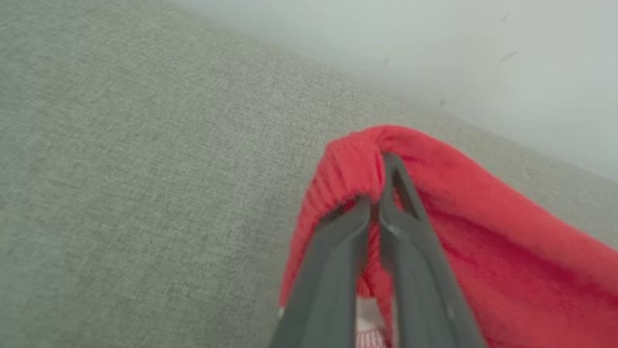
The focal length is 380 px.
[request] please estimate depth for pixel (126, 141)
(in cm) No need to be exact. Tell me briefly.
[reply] That's 17 cm.
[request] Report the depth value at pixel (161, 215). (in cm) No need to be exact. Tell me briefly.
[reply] 15 cm or so.
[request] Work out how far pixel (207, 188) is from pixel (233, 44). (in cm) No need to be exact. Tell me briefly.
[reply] I'd say 11 cm.
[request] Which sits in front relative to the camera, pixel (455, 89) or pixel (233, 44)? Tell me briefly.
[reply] Pixel (233, 44) is nearer the lens.
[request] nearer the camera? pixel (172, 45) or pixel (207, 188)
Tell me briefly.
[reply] Pixel (207, 188) is nearer.
